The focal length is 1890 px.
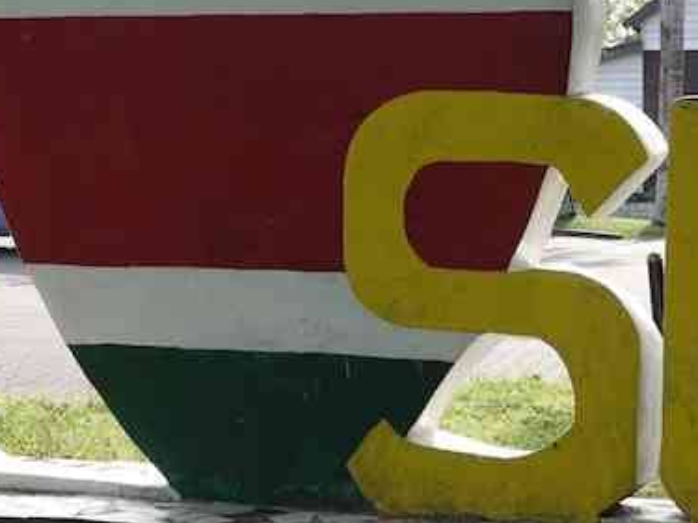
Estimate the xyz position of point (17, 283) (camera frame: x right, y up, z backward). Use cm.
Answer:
(-329, -22, -1915)

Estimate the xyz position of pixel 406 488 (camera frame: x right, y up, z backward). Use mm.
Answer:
(206, -807, -6762)

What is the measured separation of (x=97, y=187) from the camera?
7256 mm

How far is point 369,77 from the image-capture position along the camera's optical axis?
6785 mm

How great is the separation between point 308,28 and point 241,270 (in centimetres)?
93

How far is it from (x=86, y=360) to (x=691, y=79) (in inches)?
1252

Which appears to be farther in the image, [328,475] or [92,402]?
[92,402]

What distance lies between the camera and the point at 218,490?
7.13 m

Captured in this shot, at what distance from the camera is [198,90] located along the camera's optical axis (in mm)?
7083

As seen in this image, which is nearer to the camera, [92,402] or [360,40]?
[360,40]

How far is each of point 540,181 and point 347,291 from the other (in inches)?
32.7

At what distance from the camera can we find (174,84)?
712 centimetres

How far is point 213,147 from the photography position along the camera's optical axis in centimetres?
707

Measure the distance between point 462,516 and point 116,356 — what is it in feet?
4.96

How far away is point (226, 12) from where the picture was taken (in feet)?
23.0

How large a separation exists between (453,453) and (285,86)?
4.80 ft

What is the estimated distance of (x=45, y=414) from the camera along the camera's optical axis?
10.3 meters

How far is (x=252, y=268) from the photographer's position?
701 cm

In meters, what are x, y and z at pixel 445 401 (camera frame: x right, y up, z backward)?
(0.36, -0.51, -6.95)

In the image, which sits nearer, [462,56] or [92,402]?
[462,56]

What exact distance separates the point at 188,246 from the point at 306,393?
28.3 inches
